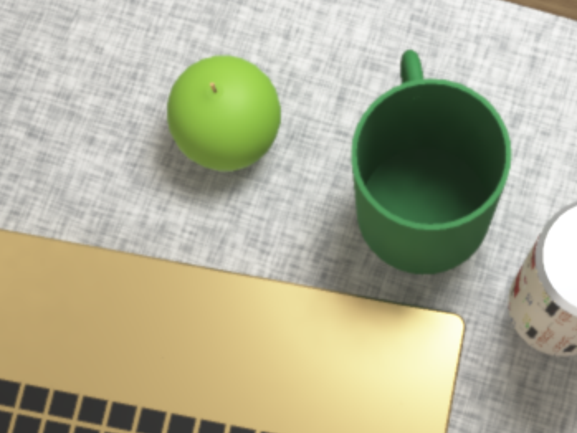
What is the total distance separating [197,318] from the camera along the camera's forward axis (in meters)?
0.604

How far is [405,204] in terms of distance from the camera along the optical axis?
62.1 centimetres

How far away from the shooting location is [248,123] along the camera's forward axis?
590 millimetres

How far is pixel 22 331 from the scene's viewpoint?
613 mm

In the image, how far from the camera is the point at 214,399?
0.588 m

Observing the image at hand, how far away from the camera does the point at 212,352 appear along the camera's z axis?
0.597 meters

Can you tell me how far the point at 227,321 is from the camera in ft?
1.973

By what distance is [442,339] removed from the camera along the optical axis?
584 millimetres

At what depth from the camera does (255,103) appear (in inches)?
23.28
